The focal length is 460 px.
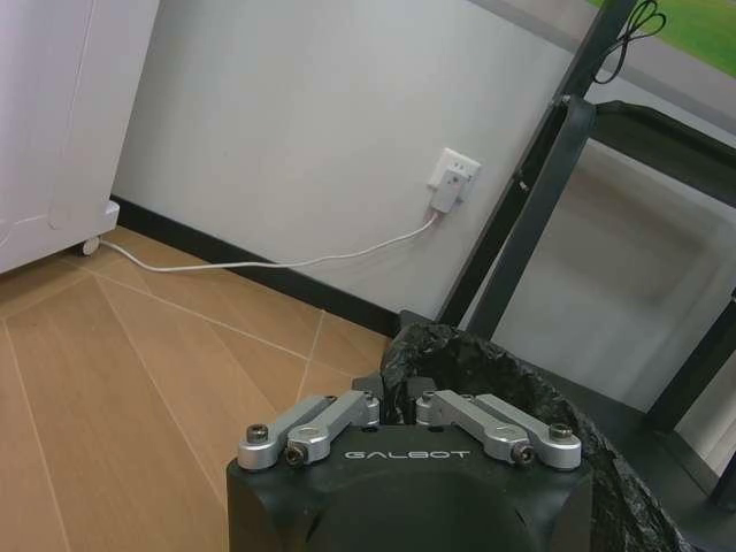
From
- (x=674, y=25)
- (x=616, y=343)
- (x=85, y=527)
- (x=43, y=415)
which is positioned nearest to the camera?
(x=85, y=527)

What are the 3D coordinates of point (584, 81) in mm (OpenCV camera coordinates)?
(368, -340, 764)

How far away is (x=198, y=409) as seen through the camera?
59.3 centimetres

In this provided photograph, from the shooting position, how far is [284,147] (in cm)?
93.7

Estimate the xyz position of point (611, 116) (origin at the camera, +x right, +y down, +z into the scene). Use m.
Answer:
(0.365, -0.248, 0.676)

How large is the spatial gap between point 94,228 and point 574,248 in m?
0.944

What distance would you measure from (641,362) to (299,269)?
2.743ft

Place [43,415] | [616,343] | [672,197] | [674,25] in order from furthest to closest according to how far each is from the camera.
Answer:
1. [616,343]
2. [672,197]
3. [674,25]
4. [43,415]

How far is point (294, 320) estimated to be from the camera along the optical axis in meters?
0.938

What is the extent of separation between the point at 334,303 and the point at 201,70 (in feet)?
1.802

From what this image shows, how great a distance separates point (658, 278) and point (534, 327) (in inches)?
11.44

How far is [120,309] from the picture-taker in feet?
2.354

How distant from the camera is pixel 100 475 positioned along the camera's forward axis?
45.4 centimetres

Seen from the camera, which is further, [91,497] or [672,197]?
[672,197]

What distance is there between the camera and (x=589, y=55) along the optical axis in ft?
2.478

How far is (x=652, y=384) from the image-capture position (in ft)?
3.562

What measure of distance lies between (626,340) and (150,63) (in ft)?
3.925

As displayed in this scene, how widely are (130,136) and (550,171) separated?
824 millimetres

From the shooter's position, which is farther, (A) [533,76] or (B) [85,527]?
(A) [533,76]

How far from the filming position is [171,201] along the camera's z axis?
0.981 metres

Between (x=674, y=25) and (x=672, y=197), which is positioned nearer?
(x=674, y=25)

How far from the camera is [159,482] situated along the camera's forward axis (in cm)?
47.4

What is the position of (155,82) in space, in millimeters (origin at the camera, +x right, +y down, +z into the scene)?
(-426, -400, 904)
